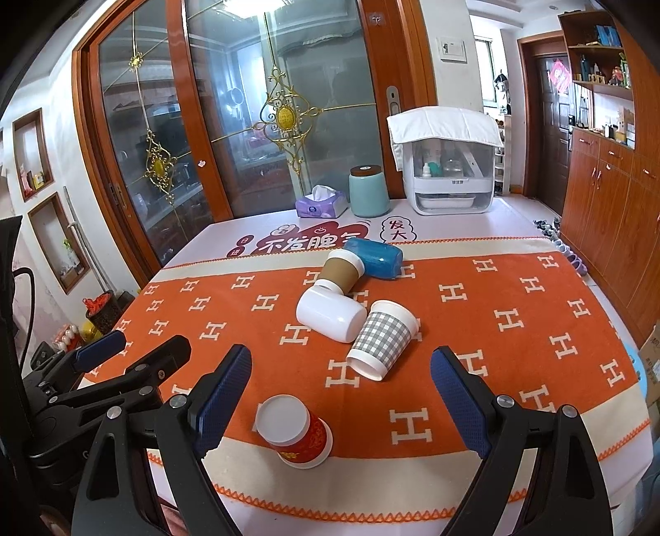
> At what distance from the camera does the purple tissue box at (321, 205) appear?
74.6 cm
> I want the one farther from the camera, the white towel at (444, 124) or the red cup at (295, 431).
The white towel
> What's farther from the viewpoint: the orange cloth at (495, 330) or the white appliance at (450, 182)?
The white appliance
> What depth does the camera see the teal canister at (368, 192) at?
67.7 cm
> Could you check which is nearer to the camera, the point at (407, 430) or the point at (182, 327)?
The point at (407, 430)
> Say the depth of the point at (405, 242).
58.4 cm
